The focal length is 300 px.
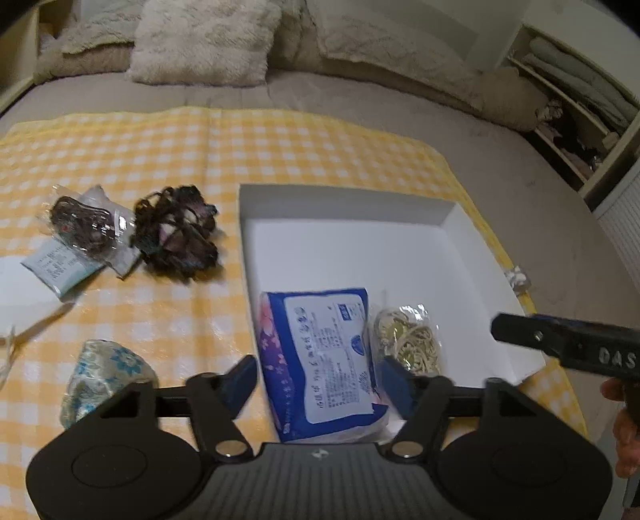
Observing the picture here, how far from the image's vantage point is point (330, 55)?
0.675 m

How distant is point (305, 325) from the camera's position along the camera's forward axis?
0.214 meters

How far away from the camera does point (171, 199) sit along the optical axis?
25.5 cm

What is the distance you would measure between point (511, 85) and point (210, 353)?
5.248 feet

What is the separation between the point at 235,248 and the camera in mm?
315

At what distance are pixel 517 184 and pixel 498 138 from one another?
36.6cm

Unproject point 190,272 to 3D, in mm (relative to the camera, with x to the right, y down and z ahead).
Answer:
(-125, -19, 271)

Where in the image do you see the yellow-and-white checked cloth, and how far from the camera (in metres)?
[168, 160], 0.368 metres

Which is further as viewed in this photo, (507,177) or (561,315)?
(507,177)

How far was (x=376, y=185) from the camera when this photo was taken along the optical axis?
1.503 feet

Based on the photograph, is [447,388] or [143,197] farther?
[143,197]

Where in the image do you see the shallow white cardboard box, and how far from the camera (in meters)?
(472, 256), 0.390 meters

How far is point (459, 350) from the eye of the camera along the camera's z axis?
12.57 inches

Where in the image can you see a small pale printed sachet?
[56, 268]

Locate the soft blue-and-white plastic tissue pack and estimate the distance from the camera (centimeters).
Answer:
(326,360), 19.9 centimeters

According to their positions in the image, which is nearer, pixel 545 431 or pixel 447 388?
pixel 545 431

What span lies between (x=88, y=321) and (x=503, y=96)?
1.538 meters

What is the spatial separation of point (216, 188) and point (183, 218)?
12.6cm

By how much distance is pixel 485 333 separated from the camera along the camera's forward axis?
0.347 metres

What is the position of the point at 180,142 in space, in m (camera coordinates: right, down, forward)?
(-0.220, -0.236, 0.393)

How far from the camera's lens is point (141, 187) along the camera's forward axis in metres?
0.329
